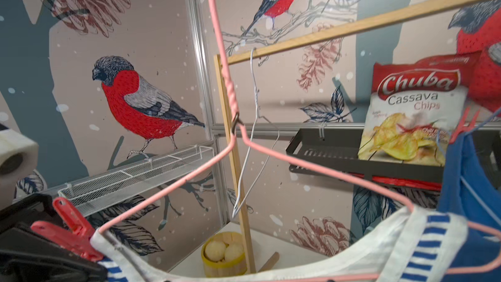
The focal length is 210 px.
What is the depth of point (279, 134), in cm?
68.6
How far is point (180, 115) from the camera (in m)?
0.785
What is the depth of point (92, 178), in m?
0.558
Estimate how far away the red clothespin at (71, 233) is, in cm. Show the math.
Physical size ≈ 3.1 cm
Opposite edges: (64, 247), (81, 215)
Apparent size = √((81 - 64)² + (247 - 215)²) = 36 px
Distance = focal length × physical size / apparent size = 210 × 3.1 / 36 = 18.1 cm
